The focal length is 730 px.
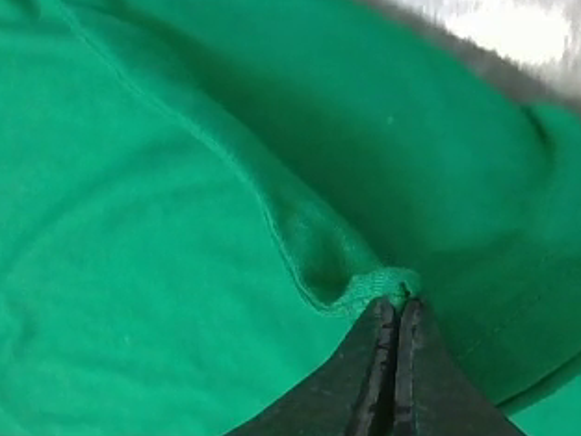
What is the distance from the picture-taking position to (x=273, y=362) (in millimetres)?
279

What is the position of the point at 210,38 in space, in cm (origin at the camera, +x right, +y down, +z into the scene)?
(-2.6, -6.0, 25.4)

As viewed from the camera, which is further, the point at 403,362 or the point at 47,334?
the point at 47,334

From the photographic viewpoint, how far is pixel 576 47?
19.9 centimetres

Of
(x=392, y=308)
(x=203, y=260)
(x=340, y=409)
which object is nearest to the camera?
(x=340, y=409)

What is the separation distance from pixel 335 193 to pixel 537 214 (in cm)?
6.6

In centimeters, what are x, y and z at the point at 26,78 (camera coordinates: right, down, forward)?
(-10.1, -5.4, 30.6)

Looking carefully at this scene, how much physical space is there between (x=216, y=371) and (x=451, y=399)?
0.216 m

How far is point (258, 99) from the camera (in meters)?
0.248

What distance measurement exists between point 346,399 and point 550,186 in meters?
0.136

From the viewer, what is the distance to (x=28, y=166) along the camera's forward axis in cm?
32.0

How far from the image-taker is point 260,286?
0.897 feet

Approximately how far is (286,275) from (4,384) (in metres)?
0.168

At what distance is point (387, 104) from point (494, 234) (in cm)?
5.2

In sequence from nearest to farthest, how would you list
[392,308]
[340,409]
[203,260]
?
[340,409] → [392,308] → [203,260]

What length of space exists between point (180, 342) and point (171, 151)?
0.077 metres

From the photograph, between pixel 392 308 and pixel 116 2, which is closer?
pixel 392 308

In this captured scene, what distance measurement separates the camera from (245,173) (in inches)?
9.68

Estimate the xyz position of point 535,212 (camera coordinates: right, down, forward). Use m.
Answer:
(0.072, -0.002, 0.208)

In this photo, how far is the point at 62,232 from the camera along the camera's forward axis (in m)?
0.319

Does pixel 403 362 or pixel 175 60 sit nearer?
pixel 403 362

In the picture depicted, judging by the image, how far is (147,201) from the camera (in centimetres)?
29.2

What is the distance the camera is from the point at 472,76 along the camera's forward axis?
21.3cm
